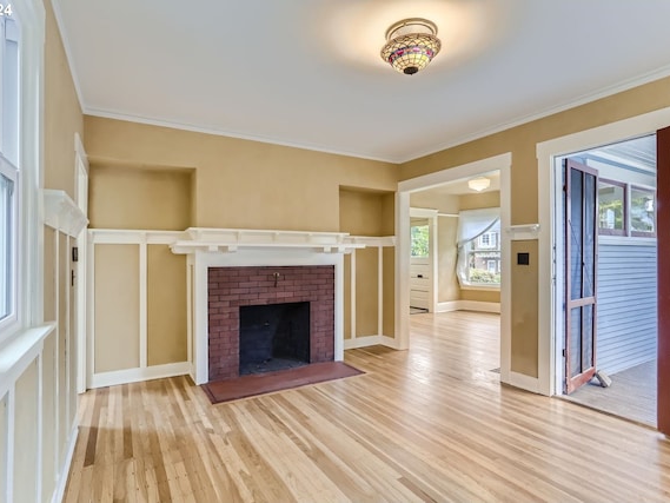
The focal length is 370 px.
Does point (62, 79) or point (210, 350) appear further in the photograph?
point (210, 350)

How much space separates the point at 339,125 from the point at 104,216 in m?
2.61

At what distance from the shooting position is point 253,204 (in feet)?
13.9

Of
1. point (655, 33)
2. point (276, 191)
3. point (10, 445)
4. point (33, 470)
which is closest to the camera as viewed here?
point (10, 445)

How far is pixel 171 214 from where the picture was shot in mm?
4167

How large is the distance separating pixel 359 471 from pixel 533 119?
3425 millimetres

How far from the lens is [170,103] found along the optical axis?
3.31 m

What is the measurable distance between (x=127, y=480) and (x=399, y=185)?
4352 millimetres

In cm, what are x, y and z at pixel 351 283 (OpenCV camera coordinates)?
(24, 46, 529)

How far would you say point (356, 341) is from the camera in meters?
5.35

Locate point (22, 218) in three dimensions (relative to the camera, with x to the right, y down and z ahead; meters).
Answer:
(-1.29, -0.14, 1.53)

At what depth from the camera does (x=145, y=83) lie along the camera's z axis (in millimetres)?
2930

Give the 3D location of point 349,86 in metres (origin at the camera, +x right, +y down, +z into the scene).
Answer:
(0.11, -1.32, 2.97)

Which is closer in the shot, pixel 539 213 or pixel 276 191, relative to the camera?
pixel 539 213

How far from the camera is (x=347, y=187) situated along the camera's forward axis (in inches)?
199

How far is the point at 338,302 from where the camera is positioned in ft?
15.3

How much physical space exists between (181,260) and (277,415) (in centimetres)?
205

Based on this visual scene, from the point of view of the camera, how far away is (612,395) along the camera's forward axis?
11.7 ft

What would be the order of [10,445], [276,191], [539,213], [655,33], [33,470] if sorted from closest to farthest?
[10,445] < [33,470] < [655,33] < [539,213] < [276,191]

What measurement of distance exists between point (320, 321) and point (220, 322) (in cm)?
121

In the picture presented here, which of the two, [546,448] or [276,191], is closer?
[546,448]

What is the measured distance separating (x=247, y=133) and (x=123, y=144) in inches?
48.9

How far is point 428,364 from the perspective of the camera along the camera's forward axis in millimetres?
4529
